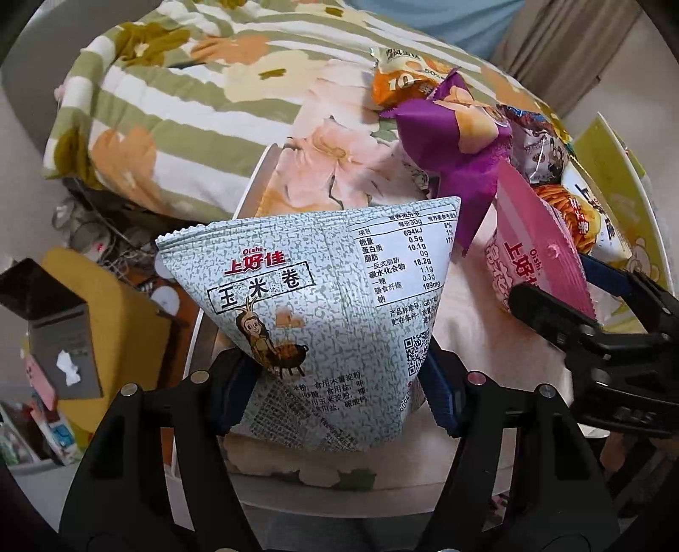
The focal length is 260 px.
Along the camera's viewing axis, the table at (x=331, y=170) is 19.6 cm out.
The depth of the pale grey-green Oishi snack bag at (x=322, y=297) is 8.5 cm.
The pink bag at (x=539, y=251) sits 11.0 cm from the camera.
